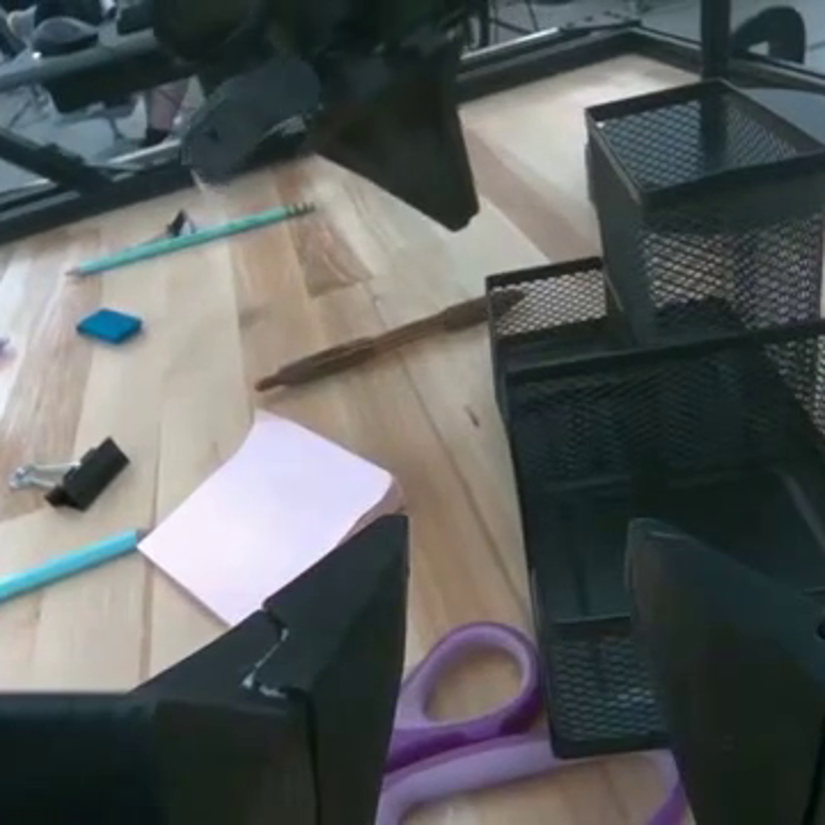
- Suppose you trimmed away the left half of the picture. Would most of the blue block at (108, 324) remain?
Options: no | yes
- no
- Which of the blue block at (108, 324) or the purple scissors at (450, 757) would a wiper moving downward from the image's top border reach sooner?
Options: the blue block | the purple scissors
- the blue block
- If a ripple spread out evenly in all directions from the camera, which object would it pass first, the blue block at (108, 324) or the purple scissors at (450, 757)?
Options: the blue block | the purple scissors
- the purple scissors
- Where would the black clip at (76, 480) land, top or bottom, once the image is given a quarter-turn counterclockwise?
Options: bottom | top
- bottom
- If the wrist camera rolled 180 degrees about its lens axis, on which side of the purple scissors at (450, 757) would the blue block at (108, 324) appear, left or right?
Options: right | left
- right
